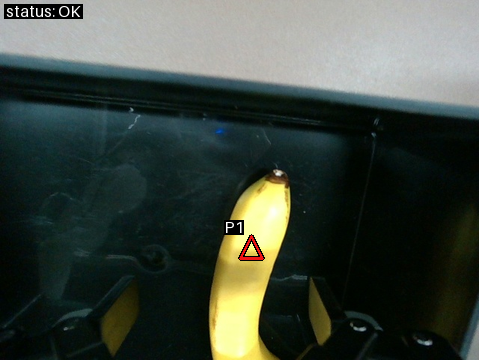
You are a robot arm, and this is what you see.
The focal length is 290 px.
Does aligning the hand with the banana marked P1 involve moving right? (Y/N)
Y.
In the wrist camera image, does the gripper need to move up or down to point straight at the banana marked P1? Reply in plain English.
The answer is up.
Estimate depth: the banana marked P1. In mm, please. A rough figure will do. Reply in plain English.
I'd estimate 172 millimetres.
